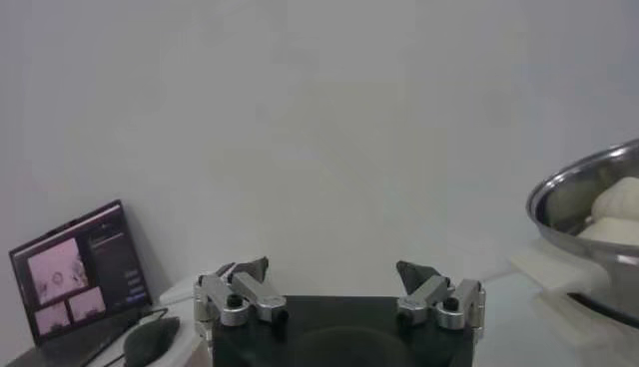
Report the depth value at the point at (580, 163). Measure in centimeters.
~40.9 cm.

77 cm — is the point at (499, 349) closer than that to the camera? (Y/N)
Y.

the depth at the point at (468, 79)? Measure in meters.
~0.584 m.

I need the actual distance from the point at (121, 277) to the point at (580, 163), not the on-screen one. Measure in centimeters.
~88.2 cm.

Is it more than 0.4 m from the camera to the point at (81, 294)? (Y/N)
Y.

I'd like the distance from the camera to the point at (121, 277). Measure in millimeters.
~741 mm.

